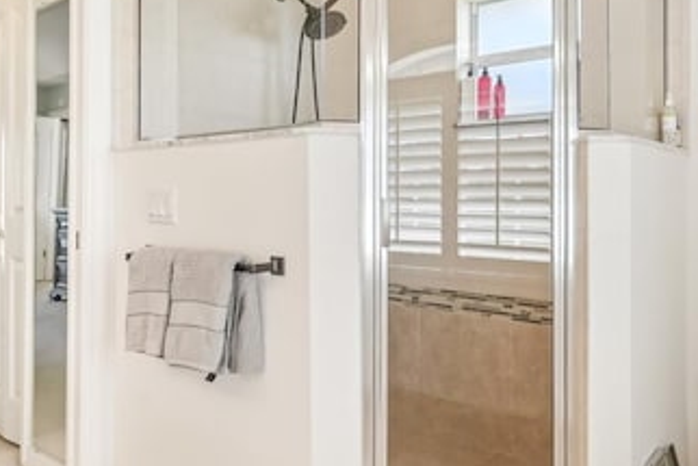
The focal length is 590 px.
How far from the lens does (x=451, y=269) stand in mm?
2054

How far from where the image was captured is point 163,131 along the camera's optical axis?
2.17 meters

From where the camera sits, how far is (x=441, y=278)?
204 cm

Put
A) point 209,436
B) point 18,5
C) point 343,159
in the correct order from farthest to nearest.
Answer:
point 18,5 → point 209,436 → point 343,159

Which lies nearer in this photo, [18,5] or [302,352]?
[302,352]

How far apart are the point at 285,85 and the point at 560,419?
129 cm

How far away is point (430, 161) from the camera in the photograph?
1.98 meters

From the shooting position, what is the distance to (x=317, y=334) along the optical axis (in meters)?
1.59

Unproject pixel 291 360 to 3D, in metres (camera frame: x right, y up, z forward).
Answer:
(-0.13, -0.33, 1.65)

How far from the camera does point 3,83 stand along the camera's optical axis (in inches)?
117

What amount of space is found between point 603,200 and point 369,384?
2.72 feet

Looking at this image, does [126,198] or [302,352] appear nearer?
[302,352]

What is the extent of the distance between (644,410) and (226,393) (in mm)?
1236

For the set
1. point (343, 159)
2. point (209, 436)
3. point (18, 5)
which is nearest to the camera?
point (343, 159)

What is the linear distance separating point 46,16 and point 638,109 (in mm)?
2312

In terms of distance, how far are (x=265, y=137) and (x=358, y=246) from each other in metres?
0.40

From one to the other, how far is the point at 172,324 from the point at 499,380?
107 centimetres

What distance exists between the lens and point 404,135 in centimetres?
180

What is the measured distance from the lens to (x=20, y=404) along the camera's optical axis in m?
2.94

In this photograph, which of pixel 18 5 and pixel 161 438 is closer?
pixel 161 438

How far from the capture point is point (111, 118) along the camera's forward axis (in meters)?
2.21

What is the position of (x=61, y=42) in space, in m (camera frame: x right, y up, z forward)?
(-1.03, 0.72, 2.37)

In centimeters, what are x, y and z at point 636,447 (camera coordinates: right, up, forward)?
(83, -62, 164)
